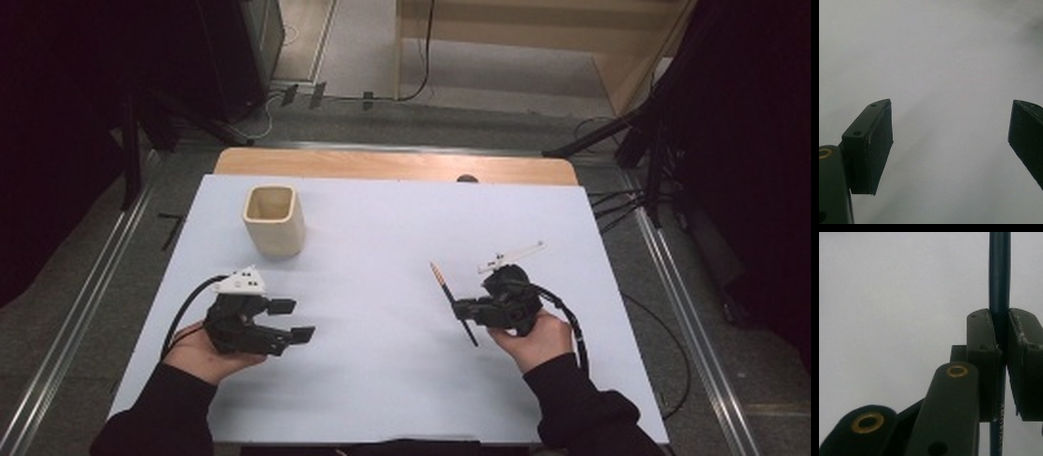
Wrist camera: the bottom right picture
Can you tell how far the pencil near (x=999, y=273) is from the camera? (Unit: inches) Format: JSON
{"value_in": 3.2}
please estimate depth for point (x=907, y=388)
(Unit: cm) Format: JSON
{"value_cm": 18.9}
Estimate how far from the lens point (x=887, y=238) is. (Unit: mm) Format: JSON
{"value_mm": 233}
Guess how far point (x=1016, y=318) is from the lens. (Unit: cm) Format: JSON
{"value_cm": 8.6}
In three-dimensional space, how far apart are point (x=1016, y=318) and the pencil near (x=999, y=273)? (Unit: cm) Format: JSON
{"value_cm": 1.7}
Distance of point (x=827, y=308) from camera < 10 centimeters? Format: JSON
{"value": false}
